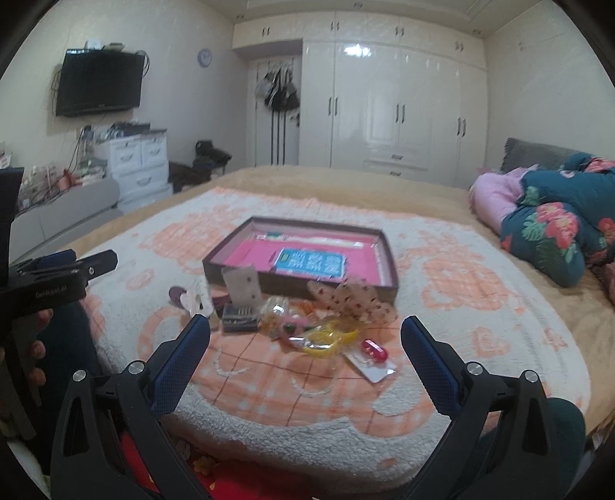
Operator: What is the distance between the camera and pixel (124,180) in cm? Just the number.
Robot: 116.5
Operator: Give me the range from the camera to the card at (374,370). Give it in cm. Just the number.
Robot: 21.7
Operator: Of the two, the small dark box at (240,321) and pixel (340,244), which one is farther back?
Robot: pixel (340,244)
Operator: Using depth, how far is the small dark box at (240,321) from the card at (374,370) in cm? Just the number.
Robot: 16.4
